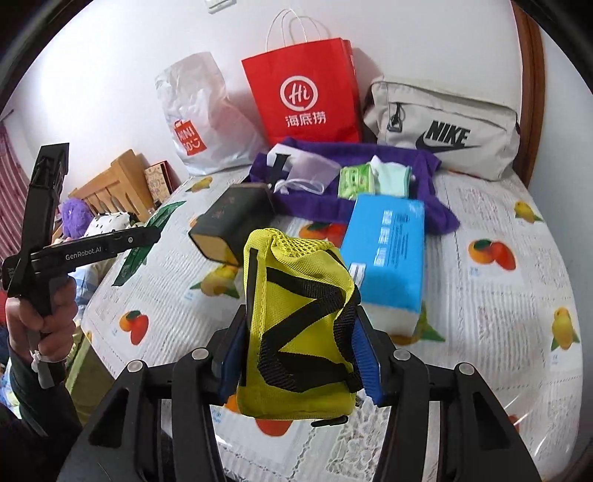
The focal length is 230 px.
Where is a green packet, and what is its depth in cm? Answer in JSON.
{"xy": [357, 180], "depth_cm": 33.5}
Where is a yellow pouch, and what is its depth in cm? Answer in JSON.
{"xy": [301, 293], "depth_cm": 11.0}
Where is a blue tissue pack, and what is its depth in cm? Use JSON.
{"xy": [381, 250], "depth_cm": 21.1}
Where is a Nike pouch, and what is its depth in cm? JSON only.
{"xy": [470, 132], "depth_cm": 30.5}
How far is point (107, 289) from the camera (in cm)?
35.1
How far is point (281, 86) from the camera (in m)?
0.404
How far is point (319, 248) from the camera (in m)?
0.126
